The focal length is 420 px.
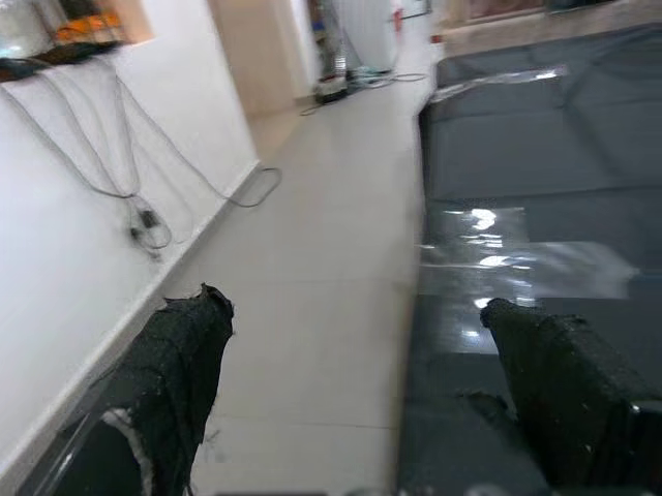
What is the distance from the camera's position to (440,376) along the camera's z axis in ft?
0.715

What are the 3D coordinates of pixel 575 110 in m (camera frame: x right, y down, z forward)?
(0.274, -0.157, 0.475)

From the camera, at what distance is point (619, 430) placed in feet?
0.201

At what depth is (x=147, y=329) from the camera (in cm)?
8.1

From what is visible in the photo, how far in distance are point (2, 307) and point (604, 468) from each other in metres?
1.198

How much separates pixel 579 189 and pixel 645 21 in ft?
2.903

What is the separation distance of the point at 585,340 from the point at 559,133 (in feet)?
1.395

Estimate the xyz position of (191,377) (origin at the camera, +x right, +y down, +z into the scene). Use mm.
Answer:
(-26, 24, 77)

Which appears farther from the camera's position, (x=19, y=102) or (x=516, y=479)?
(x=19, y=102)

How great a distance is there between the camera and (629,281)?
0.246 m

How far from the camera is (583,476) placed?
0.068 meters

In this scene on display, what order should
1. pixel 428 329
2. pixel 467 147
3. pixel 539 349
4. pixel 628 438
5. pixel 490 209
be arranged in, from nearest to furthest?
1. pixel 628 438
2. pixel 539 349
3. pixel 428 329
4. pixel 490 209
5. pixel 467 147

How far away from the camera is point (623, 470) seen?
62 millimetres

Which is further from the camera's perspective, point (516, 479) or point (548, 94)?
point (548, 94)

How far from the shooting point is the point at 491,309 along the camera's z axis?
0.105 metres

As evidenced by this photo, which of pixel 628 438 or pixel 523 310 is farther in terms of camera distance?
pixel 523 310

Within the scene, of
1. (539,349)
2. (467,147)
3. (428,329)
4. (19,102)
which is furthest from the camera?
(19,102)

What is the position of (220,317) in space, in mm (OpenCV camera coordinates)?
(-26, 16, 96)

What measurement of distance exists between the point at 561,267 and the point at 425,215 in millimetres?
118

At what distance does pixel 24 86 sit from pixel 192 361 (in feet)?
4.108

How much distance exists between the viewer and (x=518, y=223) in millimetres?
319

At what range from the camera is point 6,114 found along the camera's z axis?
0.966 metres

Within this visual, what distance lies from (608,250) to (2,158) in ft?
3.862
